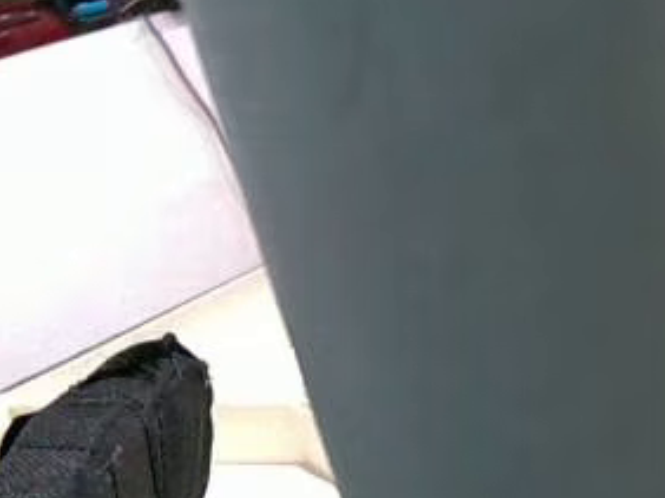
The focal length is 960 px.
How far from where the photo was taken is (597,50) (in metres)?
0.04

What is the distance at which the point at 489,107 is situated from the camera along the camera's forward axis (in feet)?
0.14

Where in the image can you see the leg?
(644,286)

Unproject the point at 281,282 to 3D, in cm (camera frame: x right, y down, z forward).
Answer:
(-0.3, 0.2, 5.6)

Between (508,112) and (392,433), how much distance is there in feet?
0.07

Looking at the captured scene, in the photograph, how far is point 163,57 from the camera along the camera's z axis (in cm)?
80.6

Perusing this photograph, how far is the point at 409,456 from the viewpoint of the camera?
5.5 centimetres

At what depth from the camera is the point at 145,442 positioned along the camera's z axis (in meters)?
0.08

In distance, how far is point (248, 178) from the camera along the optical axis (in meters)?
0.05

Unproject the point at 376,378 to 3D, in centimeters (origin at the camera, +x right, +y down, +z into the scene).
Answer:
(0.3, 0.7, 5.4)

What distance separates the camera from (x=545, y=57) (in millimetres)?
41

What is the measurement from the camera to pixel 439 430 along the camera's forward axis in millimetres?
53
